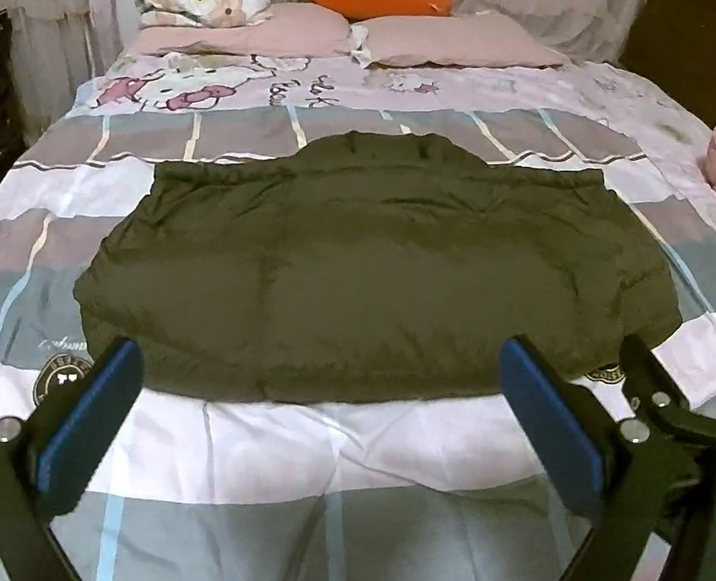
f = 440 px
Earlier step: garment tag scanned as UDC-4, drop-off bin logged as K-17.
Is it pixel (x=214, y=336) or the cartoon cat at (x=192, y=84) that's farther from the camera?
The cartoon cat at (x=192, y=84).
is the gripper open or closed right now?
It's open, with the fingers spread wide apart.
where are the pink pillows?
They're at the far end of the bed.
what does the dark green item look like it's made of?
padded, puffy fabric
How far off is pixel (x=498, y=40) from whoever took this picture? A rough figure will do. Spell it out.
One hundred thirteen centimetres.
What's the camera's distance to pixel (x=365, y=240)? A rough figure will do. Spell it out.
Thirty-seven centimetres.
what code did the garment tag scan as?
UDC-4
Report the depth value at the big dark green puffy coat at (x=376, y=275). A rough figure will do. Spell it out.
Thirty-five centimetres.
